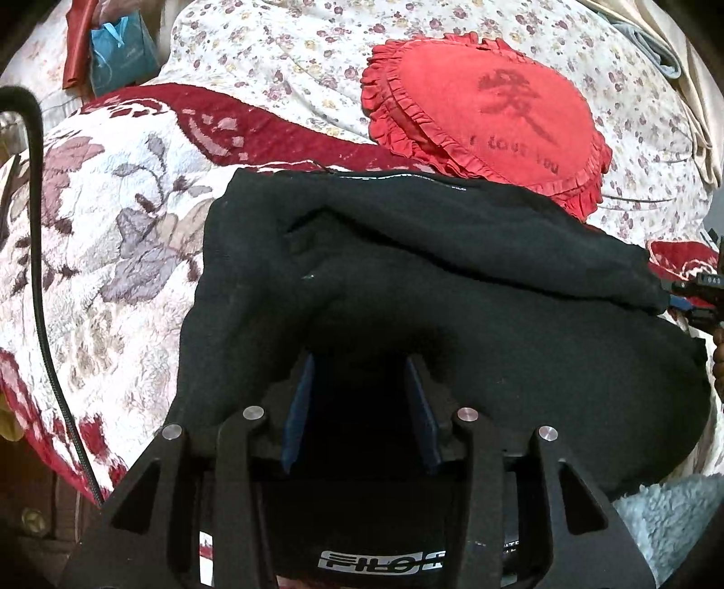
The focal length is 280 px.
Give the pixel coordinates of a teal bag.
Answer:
[120, 52]

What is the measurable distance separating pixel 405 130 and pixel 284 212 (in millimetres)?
255

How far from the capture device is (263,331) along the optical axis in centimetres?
13.2

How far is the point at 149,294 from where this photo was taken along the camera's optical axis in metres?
0.155

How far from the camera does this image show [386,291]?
15.1 cm

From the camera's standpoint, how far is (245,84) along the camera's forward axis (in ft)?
1.229

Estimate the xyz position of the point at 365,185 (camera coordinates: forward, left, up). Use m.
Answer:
(0.191, -0.005, 0.081)

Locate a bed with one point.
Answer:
(280, 49)

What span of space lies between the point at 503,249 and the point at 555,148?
0.813 feet

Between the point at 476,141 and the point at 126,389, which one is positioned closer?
the point at 126,389

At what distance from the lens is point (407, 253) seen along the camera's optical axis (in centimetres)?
17.2

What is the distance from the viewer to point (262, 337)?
130 mm

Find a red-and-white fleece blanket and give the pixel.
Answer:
(91, 235)

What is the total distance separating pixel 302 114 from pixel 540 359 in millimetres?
470

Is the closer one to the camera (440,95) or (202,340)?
(202,340)

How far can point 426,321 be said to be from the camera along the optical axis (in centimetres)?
14.8

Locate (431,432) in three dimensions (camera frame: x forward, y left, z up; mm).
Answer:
(74, -21, -40)

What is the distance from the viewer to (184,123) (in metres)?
0.237

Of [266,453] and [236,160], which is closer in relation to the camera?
[266,453]

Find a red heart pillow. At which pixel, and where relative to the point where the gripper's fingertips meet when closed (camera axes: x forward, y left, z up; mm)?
[493, 117], offset (138, -170, 261)

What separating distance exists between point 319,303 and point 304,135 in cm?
29.3
